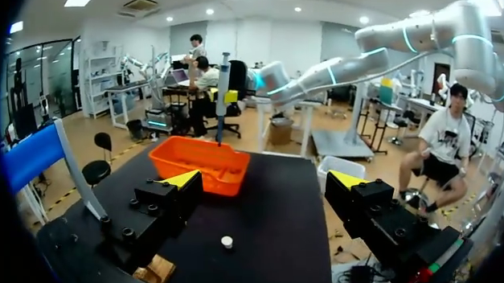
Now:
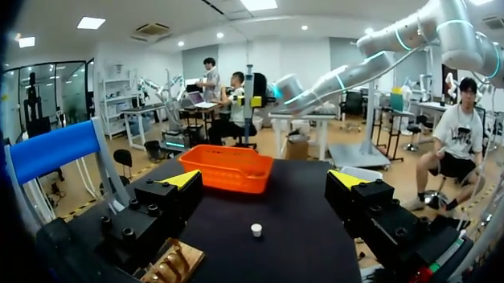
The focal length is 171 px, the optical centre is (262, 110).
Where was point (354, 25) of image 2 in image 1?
[349, 11]
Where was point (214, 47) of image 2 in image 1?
[202, 23]
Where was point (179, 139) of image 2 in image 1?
[161, 118]
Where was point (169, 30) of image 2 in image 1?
[157, 5]
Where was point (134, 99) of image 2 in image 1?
[119, 76]
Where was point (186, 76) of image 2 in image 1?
[173, 52]
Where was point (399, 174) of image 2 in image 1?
[383, 168]
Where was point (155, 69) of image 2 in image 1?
[142, 45]
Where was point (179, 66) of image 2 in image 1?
[166, 41]
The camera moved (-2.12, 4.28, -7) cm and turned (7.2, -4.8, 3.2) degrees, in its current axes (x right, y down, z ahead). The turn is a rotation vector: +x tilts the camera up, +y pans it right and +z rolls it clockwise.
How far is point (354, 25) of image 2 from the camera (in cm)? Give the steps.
Same point in image 1: (349, 11)
Lens distortion: too large to triangulate
Depth ≈ 343.8 cm
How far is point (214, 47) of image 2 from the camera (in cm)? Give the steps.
Same point in image 1: (202, 23)
Lens distortion: too large to triangulate
Depth ≈ 557.8 cm
